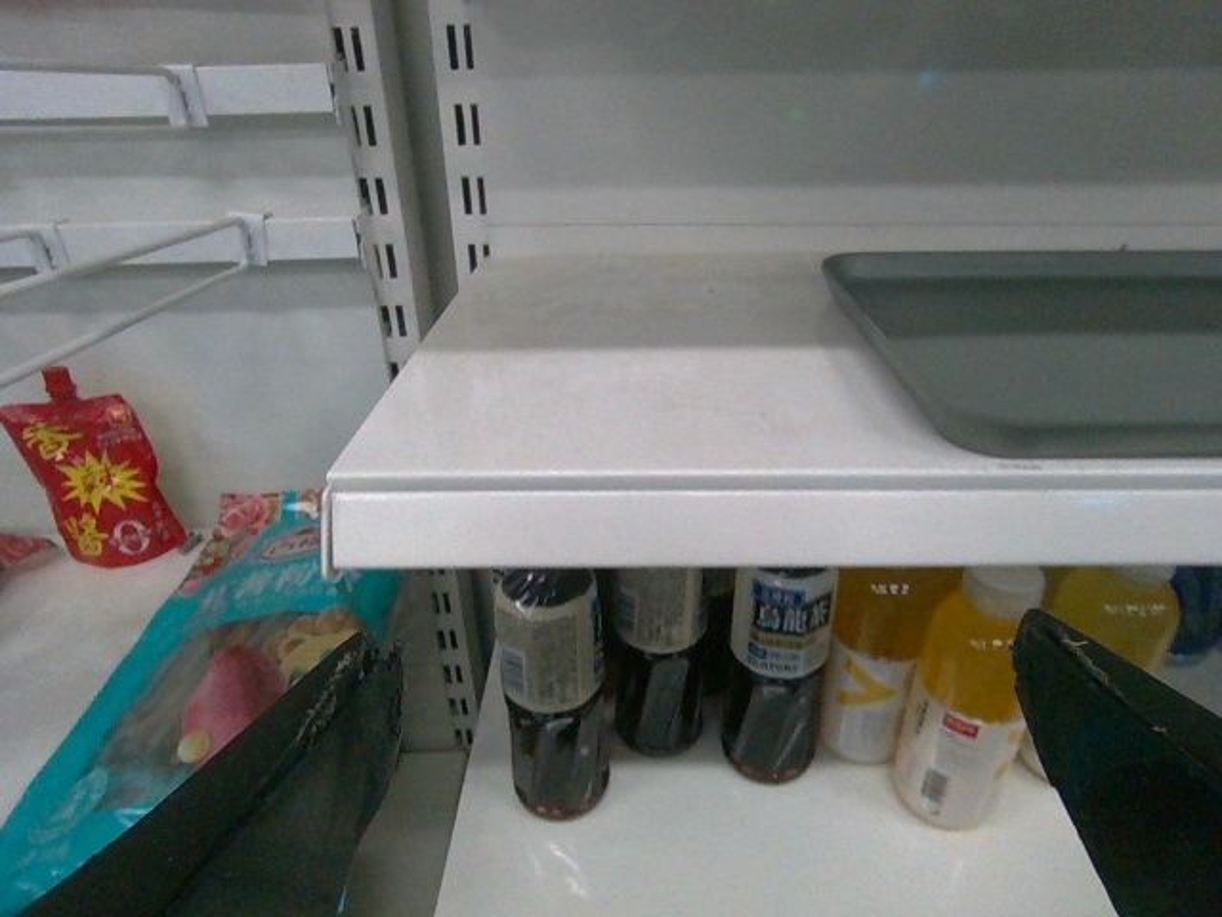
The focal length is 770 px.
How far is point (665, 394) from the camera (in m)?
0.365
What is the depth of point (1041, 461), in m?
0.296
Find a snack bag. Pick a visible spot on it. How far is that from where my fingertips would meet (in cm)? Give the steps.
Where the fingertips would meet: at (688, 645), depth: about 10.0 cm
Snack bag: at (86, 449), depth: about 61.8 cm
Forward = object depth - fingertip depth = 61.8 - 10.0 = 51.8 cm
Right of the fingertips: about -44.0 cm
Down from the fingertips: about -4.0 cm
Straight-line distance = sqrt(forward^2 + right^2 + down^2) = sqrt(51.8^2 + (-44.0)^2 + (-4.0)^2) = 68.1 cm
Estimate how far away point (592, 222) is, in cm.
59.4
